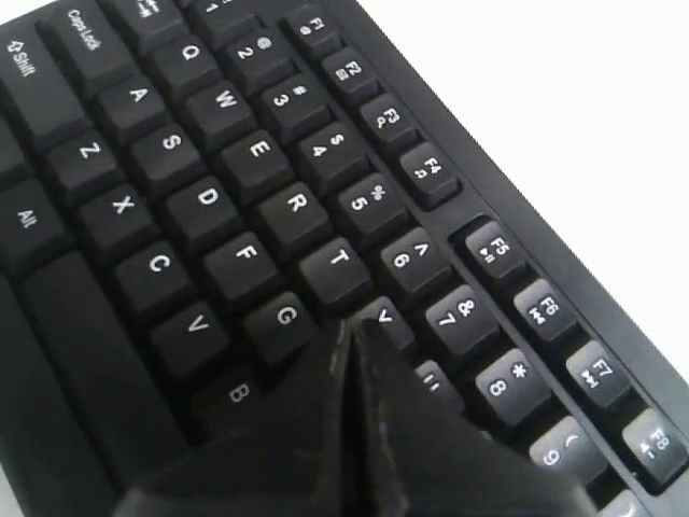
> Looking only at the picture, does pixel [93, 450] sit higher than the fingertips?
no
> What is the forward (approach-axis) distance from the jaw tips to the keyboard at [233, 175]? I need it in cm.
3.7
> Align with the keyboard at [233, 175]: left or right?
left
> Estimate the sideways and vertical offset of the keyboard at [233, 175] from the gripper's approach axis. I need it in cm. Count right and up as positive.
[-3.1, 4.0]
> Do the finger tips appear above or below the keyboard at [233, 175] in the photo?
below
